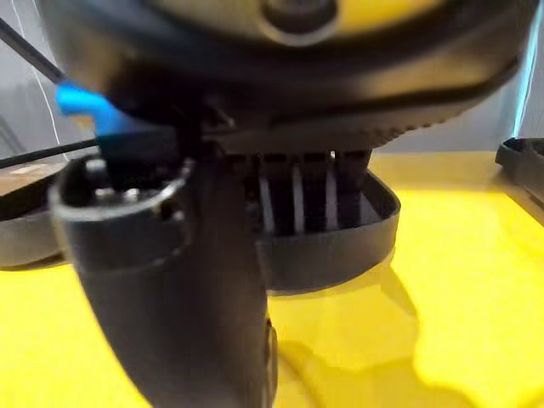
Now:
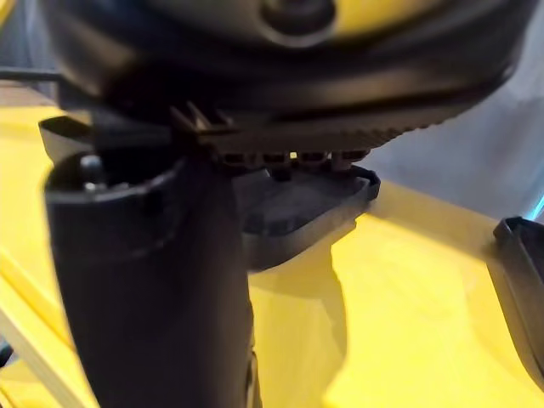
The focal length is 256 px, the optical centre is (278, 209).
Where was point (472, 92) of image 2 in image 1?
on the gripper
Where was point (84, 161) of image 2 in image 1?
on the gripper
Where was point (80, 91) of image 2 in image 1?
on the gripper
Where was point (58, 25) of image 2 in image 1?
on the gripper
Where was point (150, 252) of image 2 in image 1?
on the gripper
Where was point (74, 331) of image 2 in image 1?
on the gripper
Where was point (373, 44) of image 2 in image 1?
on the gripper
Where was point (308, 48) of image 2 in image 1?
on the gripper
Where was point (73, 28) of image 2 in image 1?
on the gripper
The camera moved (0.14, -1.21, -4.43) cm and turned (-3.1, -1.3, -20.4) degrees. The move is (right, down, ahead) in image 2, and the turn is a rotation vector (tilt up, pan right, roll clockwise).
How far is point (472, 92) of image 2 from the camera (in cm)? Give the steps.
In image 1: it moves with the camera, so can't triangulate
Depth by eye ≈ 5.2 cm
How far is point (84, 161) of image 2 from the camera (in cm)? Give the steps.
In image 1: it moves with the camera, so can't triangulate
Depth by eye ≈ 4.8 cm
